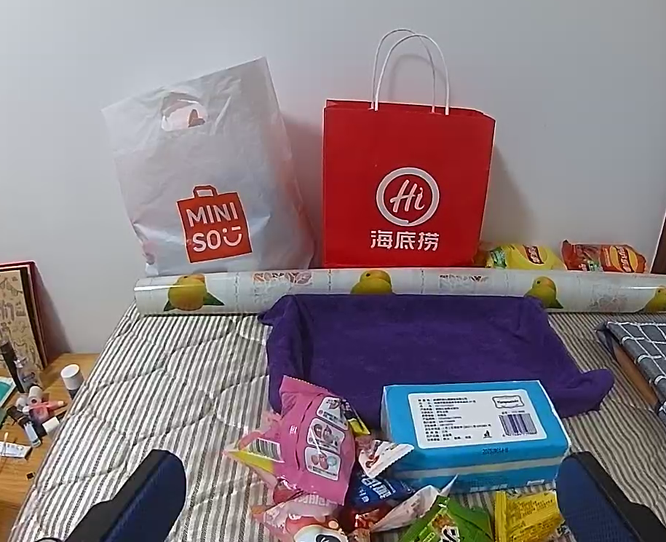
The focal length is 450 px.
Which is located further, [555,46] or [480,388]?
[555,46]

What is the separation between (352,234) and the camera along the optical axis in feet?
2.030

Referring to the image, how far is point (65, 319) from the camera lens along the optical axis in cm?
78.9

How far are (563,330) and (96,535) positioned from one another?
0.644 metres

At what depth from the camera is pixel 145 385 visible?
1.546ft

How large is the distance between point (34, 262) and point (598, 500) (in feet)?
3.040

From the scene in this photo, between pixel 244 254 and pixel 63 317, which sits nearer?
pixel 244 254

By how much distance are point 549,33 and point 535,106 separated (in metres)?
0.134

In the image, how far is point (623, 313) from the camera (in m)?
0.622

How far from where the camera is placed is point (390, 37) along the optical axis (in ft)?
1.995

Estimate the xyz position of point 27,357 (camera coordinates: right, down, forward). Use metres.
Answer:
(-0.622, 0.150, 0.737)

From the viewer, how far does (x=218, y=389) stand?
471mm

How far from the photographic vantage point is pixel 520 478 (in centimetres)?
33.5

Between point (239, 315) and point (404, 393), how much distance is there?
29.9cm

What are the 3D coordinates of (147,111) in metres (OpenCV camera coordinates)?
(-0.233, -0.203, 0.504)

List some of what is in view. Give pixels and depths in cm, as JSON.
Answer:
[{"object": "white plastic bag", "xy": [205, 178], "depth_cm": 54.2}, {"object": "red paper bag", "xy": [407, 186], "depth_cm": 58.3}]

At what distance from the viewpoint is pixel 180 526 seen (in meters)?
0.309

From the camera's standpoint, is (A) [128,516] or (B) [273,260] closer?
(A) [128,516]
